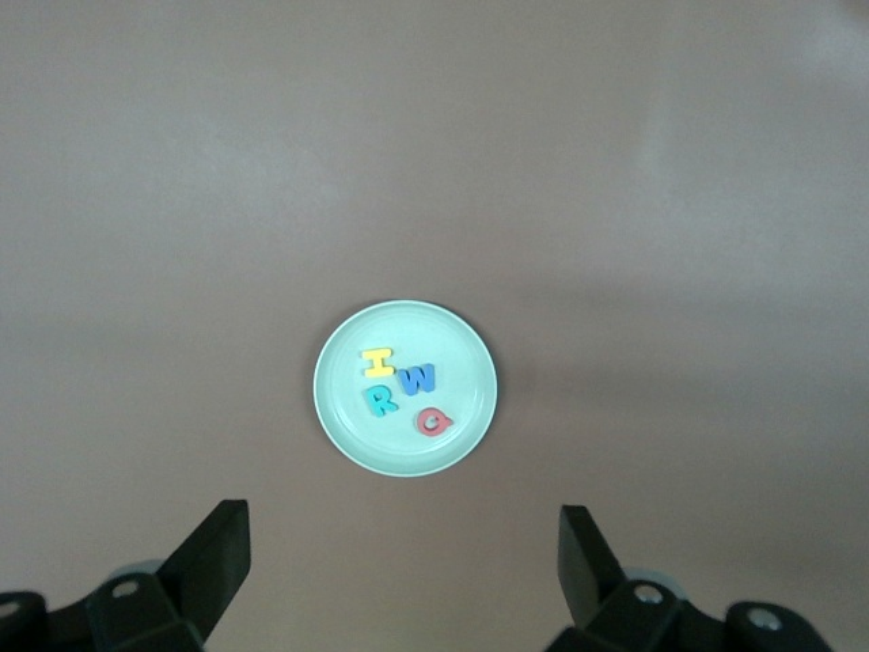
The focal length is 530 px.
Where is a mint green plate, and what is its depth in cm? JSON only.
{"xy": [382, 420], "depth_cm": 59.6}
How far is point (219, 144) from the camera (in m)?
0.54
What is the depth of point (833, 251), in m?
0.58
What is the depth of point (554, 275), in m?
0.58
